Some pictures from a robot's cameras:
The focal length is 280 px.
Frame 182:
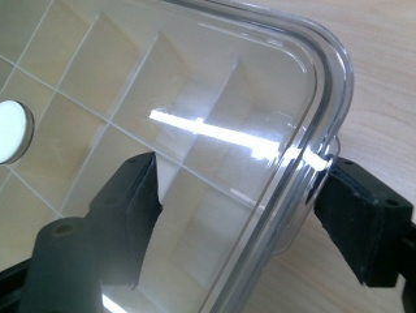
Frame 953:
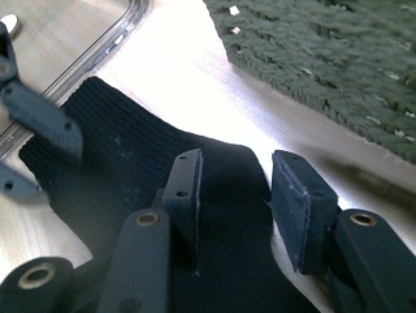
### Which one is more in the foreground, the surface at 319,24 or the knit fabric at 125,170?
The surface at 319,24.

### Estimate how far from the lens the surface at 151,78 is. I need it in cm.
Around 17.6 cm.

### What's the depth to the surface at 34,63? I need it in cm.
Around 23.9 cm.

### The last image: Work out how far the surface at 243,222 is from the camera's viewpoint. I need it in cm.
Around 9.9 cm.

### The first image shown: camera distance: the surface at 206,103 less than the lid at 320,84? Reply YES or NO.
NO.

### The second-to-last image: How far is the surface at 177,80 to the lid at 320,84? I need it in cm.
Around 12.3 cm.

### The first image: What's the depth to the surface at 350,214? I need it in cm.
Around 7.8 cm.

